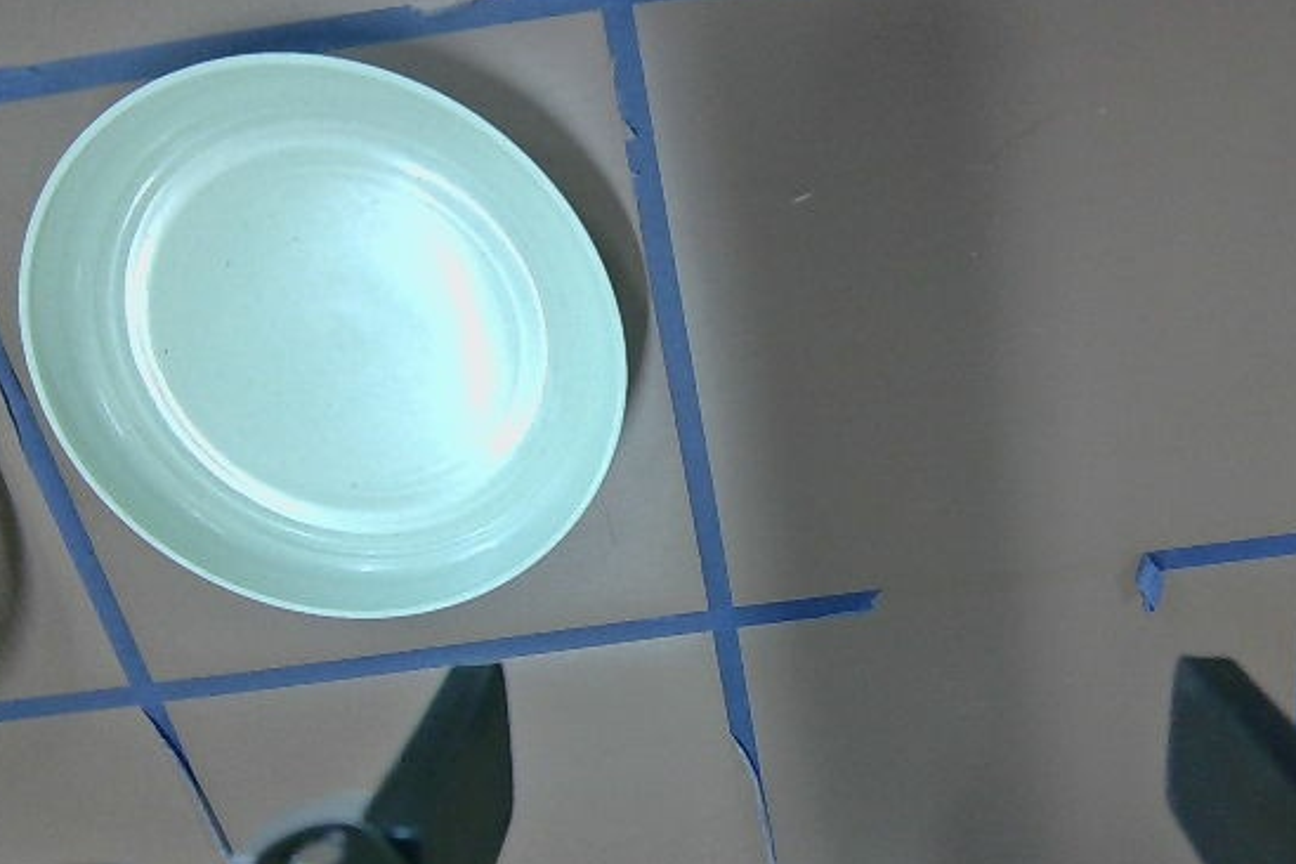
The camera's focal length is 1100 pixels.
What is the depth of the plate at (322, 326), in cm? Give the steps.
Physical span: about 19.5 cm
Opposite edges: (63, 162), (583, 509)
Span in pixels = sqrt((583 - 63)^2 + (509 - 162)^2) = 625 px
Distance = focal length * physical span / span in pixels = 1100 * 19.5 / 625 = 34.3 cm
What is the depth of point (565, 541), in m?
0.422
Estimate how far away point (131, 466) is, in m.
0.386
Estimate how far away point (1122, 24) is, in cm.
35.0
